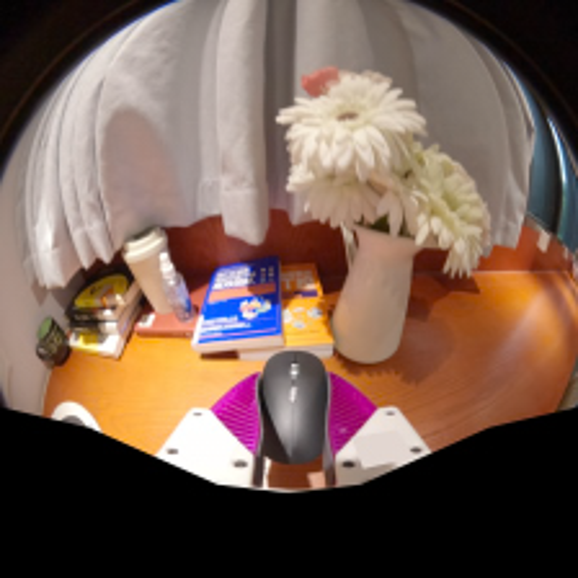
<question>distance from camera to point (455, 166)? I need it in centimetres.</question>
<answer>14.6 cm.</answer>
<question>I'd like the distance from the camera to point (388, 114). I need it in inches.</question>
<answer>4.3 in.</answer>
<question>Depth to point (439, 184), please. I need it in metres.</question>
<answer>0.149 m.</answer>
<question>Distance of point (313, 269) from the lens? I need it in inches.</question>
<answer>18.5 in.</answer>
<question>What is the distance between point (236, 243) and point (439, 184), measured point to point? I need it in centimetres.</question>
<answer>39.0 cm.</answer>
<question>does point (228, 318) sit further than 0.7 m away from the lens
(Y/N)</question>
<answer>N.</answer>
